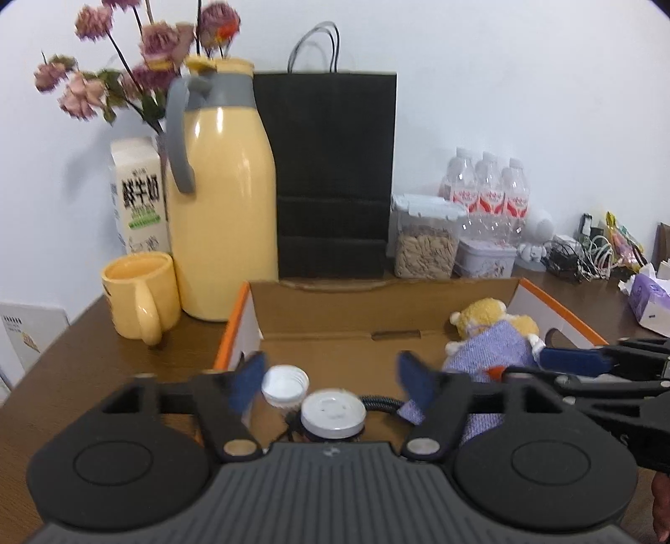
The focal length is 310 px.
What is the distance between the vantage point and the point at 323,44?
0.450 metres

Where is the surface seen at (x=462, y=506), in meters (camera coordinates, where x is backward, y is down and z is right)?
(-0.041, 0.040, 0.023)

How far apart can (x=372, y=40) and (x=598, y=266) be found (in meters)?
0.708

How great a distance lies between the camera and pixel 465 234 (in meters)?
0.549

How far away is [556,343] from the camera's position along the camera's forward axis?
0.269 meters

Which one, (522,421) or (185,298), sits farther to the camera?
(185,298)

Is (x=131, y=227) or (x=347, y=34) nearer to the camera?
(x=131, y=227)

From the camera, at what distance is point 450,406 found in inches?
3.06

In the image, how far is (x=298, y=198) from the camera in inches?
18.21

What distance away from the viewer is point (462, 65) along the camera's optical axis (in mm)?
470

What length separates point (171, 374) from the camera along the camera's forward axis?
26.9 centimetres

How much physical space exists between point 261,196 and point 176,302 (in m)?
0.166

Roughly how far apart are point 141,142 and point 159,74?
12.4 centimetres

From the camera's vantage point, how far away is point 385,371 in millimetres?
295

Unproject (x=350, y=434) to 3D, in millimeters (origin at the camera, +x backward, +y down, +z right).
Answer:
(-179, 97, 11)

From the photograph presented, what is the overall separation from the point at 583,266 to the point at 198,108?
82.1 cm

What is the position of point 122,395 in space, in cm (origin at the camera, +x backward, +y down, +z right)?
(-7.5, 3.5, -6.4)

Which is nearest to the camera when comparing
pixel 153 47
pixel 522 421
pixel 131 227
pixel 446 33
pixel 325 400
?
pixel 522 421

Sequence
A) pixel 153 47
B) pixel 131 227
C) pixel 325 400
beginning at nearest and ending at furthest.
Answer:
1. pixel 325 400
2. pixel 153 47
3. pixel 131 227

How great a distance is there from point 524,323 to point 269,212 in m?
0.310

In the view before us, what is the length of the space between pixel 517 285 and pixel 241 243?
1.111 ft

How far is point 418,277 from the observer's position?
501 mm

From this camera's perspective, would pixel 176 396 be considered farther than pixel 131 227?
No
